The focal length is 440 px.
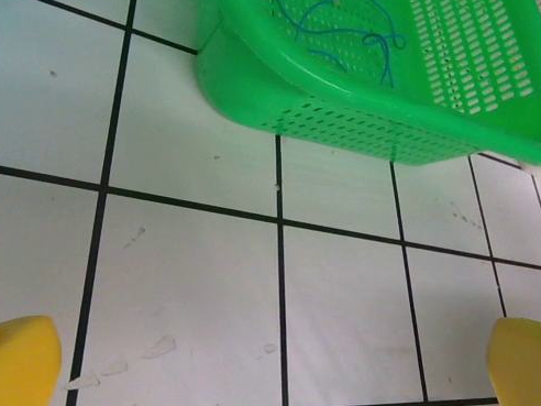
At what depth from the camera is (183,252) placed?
218 mm

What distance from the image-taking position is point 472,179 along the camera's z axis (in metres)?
0.374

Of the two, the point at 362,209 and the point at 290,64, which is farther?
the point at 362,209

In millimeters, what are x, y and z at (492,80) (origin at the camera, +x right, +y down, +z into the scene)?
(166, -91, 320)

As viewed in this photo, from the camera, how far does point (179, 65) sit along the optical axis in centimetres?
25.4

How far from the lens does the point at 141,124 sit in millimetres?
228

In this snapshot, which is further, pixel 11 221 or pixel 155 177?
pixel 155 177

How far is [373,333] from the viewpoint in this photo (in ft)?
0.863

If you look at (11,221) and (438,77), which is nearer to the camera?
(11,221)

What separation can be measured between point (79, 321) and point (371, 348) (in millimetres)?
162

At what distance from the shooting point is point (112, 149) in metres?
0.216

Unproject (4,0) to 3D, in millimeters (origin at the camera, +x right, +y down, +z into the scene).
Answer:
(-134, -102, 211)

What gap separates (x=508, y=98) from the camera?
309 millimetres

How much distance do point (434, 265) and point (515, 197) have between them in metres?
0.149

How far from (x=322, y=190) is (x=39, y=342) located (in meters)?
0.212

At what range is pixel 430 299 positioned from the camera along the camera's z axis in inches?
11.74

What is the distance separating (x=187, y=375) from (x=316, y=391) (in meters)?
0.072

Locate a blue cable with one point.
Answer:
(340, 30)
